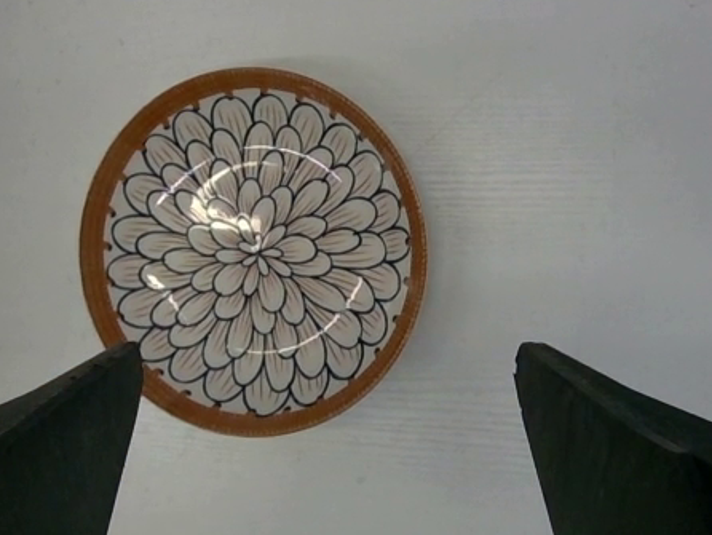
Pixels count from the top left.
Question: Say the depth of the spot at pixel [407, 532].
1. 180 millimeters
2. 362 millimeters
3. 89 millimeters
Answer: 2

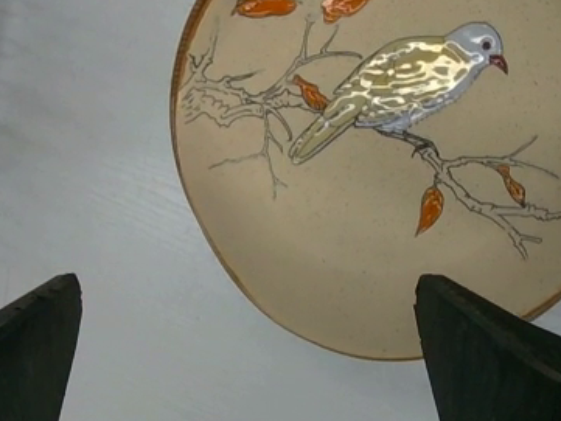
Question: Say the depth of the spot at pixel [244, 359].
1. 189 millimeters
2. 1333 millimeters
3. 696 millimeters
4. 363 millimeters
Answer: 4

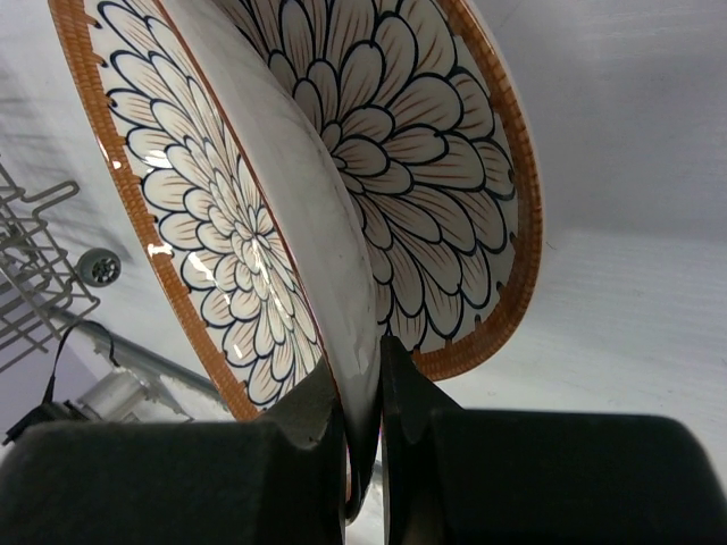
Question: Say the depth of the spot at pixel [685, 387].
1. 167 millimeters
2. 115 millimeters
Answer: 1

